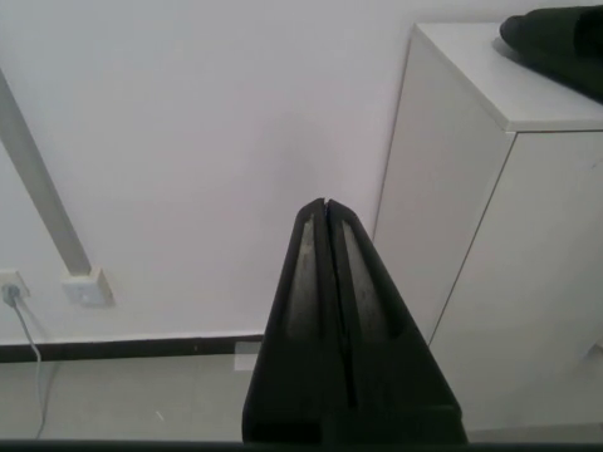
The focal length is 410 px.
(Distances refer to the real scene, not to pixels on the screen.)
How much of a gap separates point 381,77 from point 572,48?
280 millimetres

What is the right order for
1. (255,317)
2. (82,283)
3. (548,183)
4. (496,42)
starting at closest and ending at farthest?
(548,183) < (496,42) < (82,283) < (255,317)

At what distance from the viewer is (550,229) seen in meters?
0.43

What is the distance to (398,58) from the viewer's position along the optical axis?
2.016ft

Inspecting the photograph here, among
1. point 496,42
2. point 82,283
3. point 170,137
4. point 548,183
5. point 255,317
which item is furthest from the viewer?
point 255,317

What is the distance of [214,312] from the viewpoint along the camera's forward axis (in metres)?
0.95

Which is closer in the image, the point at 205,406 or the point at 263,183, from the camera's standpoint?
the point at 263,183

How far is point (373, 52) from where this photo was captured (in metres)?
0.61

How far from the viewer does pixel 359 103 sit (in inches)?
25.78

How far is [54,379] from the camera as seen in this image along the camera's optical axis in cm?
98.2

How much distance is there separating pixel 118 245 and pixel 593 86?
776mm

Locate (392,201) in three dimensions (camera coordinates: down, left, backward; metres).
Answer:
(-0.041, -0.152, -0.693)

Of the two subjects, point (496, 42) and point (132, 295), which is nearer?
point (496, 42)

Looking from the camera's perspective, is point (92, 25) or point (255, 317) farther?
point (255, 317)

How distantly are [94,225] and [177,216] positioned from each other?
0.521 feet

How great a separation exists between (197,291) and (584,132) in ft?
2.50

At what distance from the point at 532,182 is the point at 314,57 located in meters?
0.36

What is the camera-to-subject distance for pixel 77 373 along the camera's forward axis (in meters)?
0.99

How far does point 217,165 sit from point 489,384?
0.59 metres

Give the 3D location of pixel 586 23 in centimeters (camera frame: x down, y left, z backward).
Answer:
(-20.4, -28.6, -41.5)

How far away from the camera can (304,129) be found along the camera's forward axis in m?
0.68

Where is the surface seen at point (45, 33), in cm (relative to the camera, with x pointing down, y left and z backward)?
(-26.6, 35.3, -55.0)

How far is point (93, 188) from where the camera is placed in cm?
71.0
